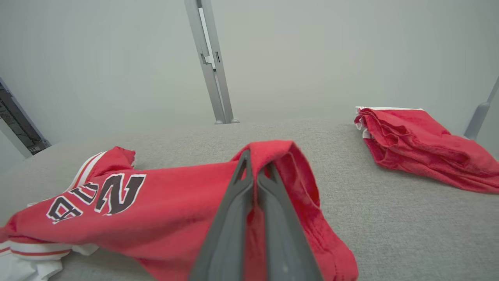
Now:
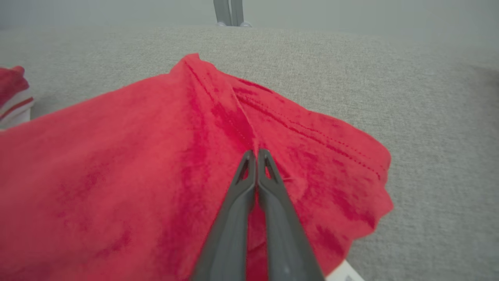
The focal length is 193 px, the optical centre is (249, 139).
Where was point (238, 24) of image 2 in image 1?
[230, 120]
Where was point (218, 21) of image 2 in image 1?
[217, 120]
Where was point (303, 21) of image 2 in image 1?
[272, 113]
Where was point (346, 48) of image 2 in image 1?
[284, 126]
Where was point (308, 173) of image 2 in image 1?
hidden
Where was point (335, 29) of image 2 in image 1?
[293, 115]
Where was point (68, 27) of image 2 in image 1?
[133, 133]
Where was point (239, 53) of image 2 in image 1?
[232, 135]
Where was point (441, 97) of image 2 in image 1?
[324, 140]
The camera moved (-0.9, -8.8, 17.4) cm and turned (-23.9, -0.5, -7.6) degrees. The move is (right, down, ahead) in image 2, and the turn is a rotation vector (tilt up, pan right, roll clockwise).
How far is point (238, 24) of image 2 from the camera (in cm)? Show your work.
In image 1: (230, 120)
Lens distortion: small
Without the rotation = (230, 120) rotated by (23.9, 0.5, 7.6) degrees = (238, 27)
Shift in y = 27 - 24 = 3 px, too small to triangulate
Depth: about 52.6 cm
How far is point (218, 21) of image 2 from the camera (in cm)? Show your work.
In image 1: (217, 120)
Lens distortion: small
Without the rotation = (217, 120) rotated by (23.9, 0.5, 7.6) degrees = (223, 25)
Shift in x = 223 - 218 = 5 px, too small to triangulate
Depth: about 53.0 cm
